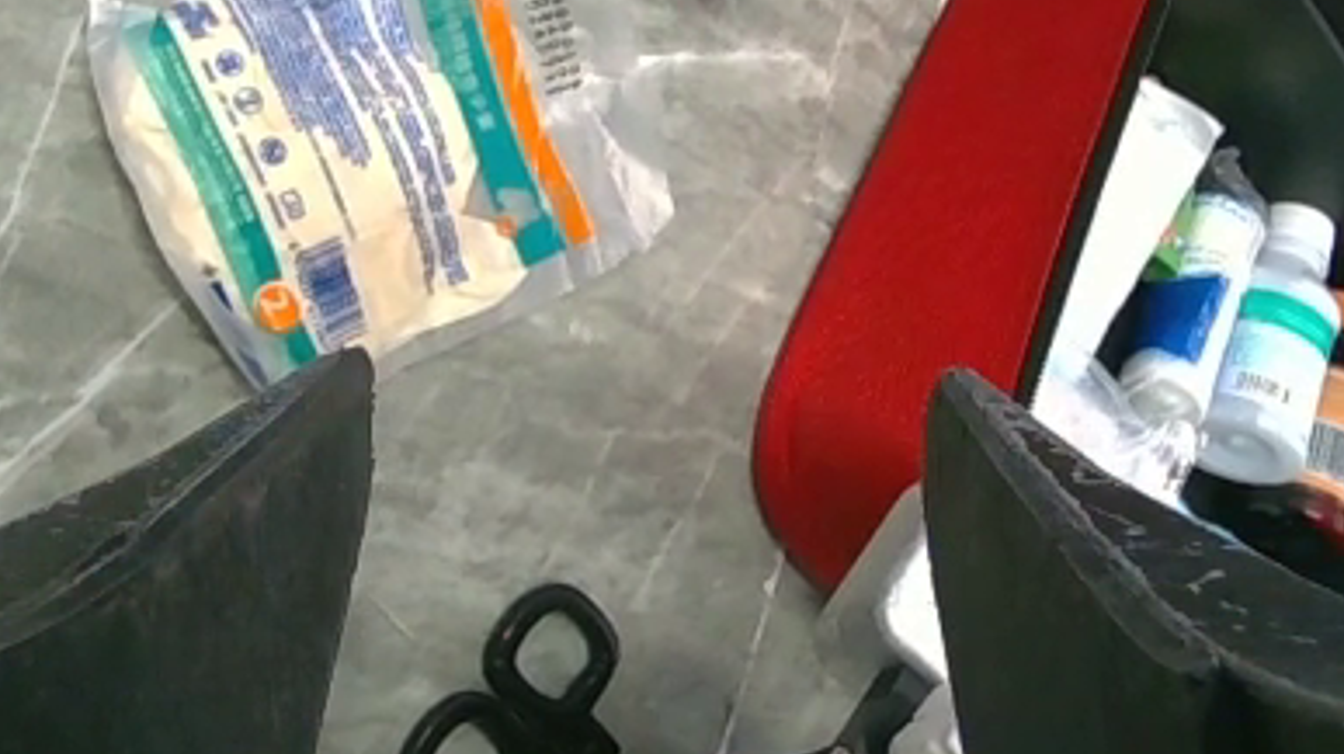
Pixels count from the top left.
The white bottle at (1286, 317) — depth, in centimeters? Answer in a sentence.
By my estimate, the white bottle at (1286, 317) is 46.8 centimetres from the camera.
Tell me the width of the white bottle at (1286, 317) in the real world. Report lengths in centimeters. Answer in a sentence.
The width of the white bottle at (1286, 317) is 3.5 centimetres.
